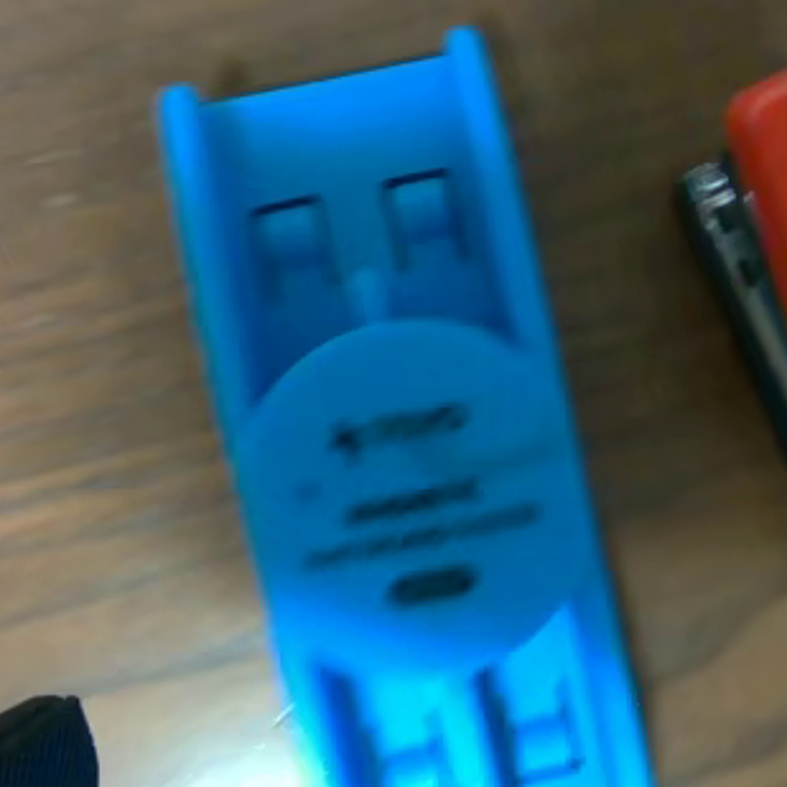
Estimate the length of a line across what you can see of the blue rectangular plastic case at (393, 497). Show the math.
Real span ≈ 5.1 cm
Endpoints: (246, 532), (579, 454)
Span in pixels = √((579 − 246)² + (532 − 454)²) = 342 px
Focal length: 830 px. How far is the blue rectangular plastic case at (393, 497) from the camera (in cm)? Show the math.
Distance from the camera = focal length × real span ÷ span in pixels = 830 × 5.1 ÷ 342 = 12.4 cm
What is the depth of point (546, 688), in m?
0.131
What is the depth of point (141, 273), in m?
0.148
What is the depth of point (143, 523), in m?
0.149
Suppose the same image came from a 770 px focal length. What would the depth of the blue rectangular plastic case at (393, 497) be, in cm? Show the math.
Distance from the camera = focal length × real span ÷ span in pixels = 770 × 5.1 ÷ 342 = 11.5 cm
